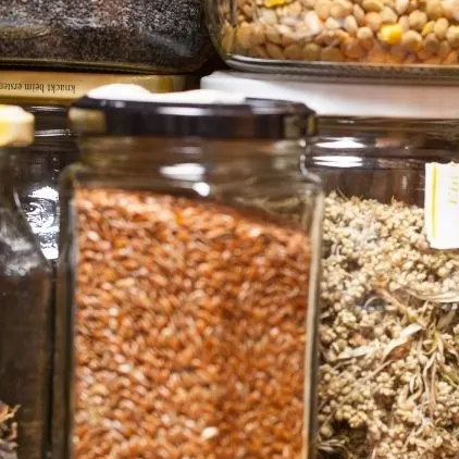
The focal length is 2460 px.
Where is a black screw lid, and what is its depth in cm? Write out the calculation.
Pixel: (191, 116)
Edge pixels: (70, 114), (312, 121)
Apparent size = sqrt((312 - 70)**2 + (121 - 114)**2) = 242 px
True size ~ 6.9 cm
Distance from the camera = focal length * true size / apparent size = 2460 * 6.9 / 242 = 70.1 cm
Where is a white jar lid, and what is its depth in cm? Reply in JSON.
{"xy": [367, 97], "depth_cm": 76.9}
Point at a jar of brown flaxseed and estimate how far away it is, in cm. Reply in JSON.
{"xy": [184, 349], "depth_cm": 69.7}
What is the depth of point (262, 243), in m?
0.706
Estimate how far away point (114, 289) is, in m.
0.701
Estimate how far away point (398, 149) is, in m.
0.785
